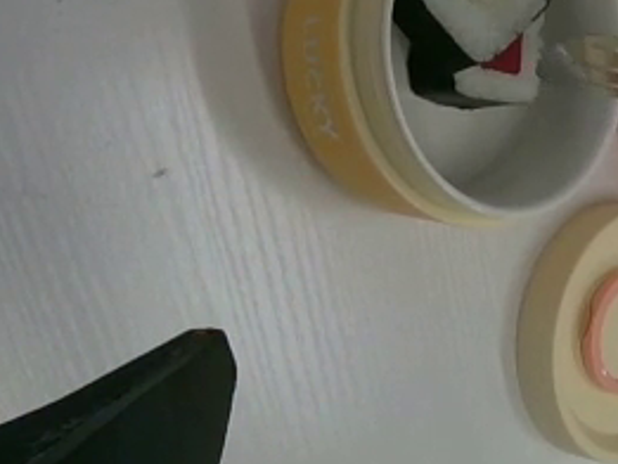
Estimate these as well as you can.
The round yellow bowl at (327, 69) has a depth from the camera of twenty-eight centimetres.
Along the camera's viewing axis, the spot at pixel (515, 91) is thirty-one centimetres out.
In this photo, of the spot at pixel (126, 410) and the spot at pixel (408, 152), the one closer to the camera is the spot at pixel (126, 410).
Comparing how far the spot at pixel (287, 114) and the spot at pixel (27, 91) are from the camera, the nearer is the spot at pixel (27, 91).
